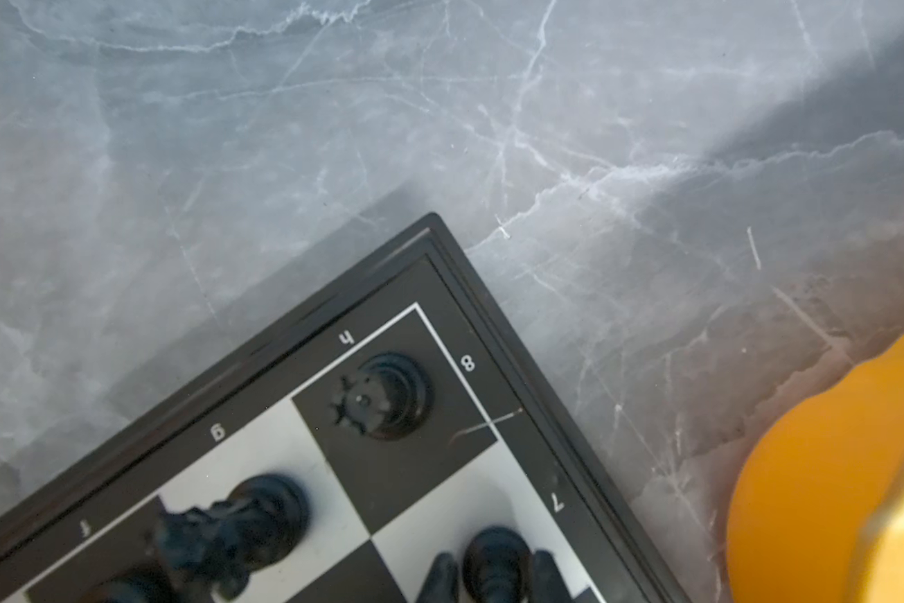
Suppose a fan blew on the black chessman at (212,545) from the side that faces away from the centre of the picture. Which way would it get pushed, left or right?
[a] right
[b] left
a
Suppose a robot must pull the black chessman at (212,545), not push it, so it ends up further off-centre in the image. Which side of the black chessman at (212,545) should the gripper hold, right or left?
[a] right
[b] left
b
